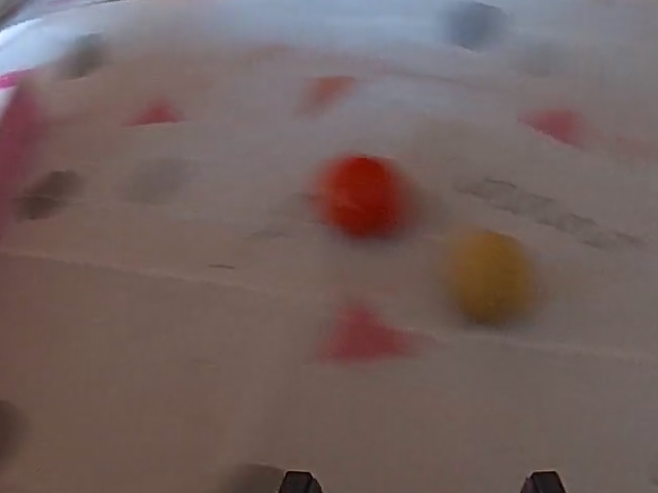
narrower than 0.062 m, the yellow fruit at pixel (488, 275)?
Yes
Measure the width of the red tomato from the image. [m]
About 0.027 m across.
